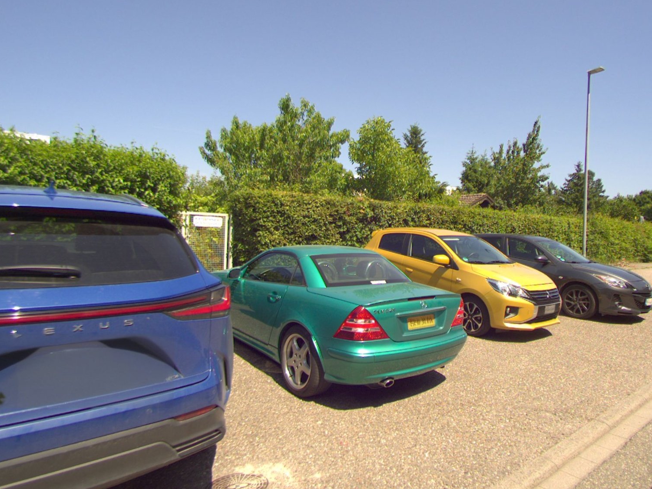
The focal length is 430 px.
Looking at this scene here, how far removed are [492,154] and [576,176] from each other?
4855 cm

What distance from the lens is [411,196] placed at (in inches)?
578

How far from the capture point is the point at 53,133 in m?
6.84

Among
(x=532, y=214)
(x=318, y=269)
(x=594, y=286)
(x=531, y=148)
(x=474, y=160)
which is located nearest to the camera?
(x=318, y=269)

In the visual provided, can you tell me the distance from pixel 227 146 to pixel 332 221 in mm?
3530

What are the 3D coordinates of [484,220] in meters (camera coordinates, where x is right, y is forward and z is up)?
(5.49, 14.62, 0.78)

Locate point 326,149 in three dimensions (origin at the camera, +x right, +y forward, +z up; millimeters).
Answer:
(28, 12608, 2690)

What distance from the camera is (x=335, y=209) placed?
36.1ft

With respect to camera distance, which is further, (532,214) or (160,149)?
(532,214)

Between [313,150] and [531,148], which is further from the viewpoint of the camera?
[531,148]

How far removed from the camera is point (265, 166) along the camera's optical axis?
11.9 m

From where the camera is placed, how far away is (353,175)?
1385cm

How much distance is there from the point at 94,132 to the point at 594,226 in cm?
2155

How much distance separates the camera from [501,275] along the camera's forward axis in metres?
6.09

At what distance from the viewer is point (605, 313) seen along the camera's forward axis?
7.59 metres

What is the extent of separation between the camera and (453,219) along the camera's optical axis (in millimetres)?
13723

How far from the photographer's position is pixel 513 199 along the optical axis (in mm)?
20925

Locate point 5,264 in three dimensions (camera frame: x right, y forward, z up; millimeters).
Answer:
(-1474, 2070, -89)

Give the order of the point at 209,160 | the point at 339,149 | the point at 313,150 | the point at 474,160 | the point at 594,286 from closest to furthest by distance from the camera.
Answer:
the point at 594,286 → the point at 313,150 → the point at 339,149 → the point at 209,160 → the point at 474,160

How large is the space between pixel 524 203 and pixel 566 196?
47.4 meters

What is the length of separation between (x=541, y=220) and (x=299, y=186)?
1141 centimetres

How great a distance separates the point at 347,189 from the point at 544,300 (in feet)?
26.4

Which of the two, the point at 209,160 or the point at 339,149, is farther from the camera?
the point at 209,160
